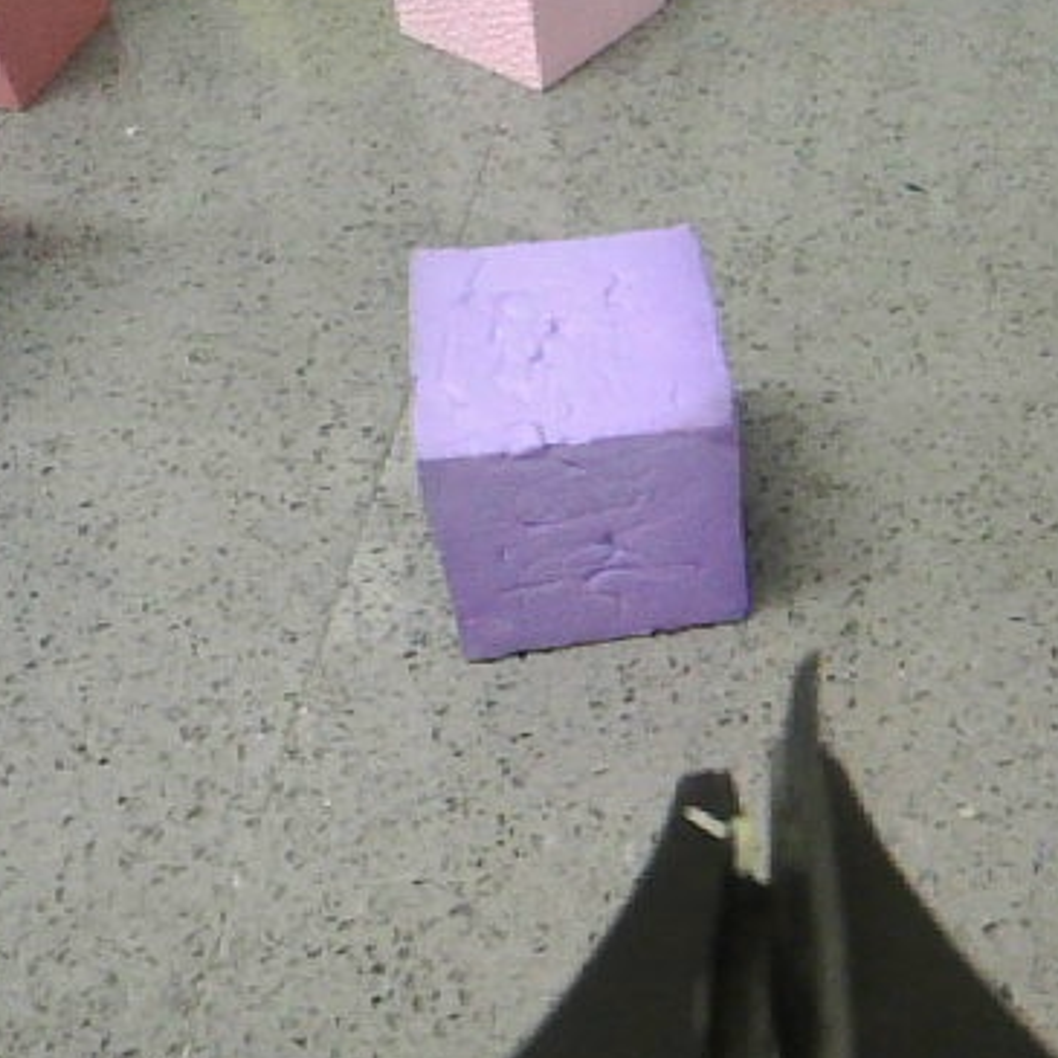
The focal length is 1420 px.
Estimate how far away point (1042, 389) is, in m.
0.34
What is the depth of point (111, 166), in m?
0.42
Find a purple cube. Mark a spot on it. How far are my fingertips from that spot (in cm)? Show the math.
Where the fingertips would meet: pixel (775, 876), depth ≈ 11.7 cm
Purple cube: pixel (578, 444), depth ≈ 25.4 cm
Ahead = object depth − fingertip depth = 25.4 − 11.7 = 13.7 cm
Right of the fingertips ≈ -3.2 cm
Down from the fingertips ≈ -3.9 cm
Total distance = √(ahead² + right² + down²) = √(13.7² + (-3.2)² + (-3.9)²) = 14.6 cm
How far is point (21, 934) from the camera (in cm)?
25.6
